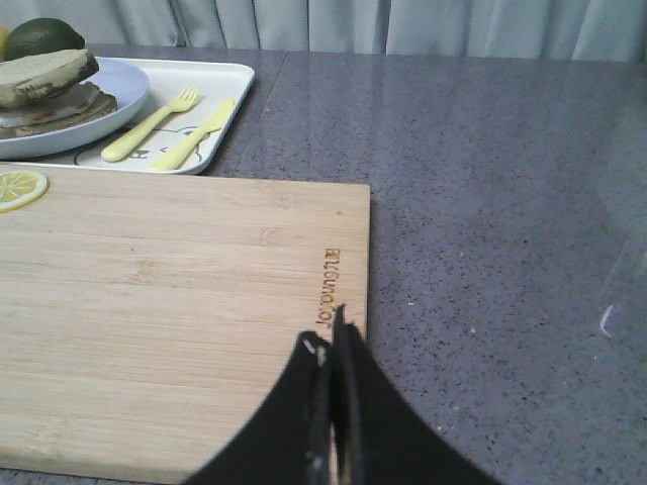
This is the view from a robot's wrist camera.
In camera coordinates, the spot at pixel x=293, y=314 has a depth of 289 millimetres.
From the camera's viewpoint, the farther of the spot at pixel x=182, y=96 and the spot at pixel x=145, y=201 is the spot at pixel x=182, y=96.
Between the spot at pixel x=293, y=314 and the spot at pixel x=264, y=52, the distance is 520 millimetres.
A straight line from the spot at pixel x=554, y=141 to the spot at pixel x=307, y=163 would be 247 millimetres long.
From the viewpoint of this photo, the spot at pixel x=264, y=52 is 708 millimetres away.
In camera coordinates, the spot at pixel x=307, y=163 has a depth of 460 millimetres.
In camera coordinates, the spot at pixel x=143, y=455 has a depth of 224 millimetres.
Looking through the camera, the spot at pixel x=554, y=141 is about 497 millimetres away.
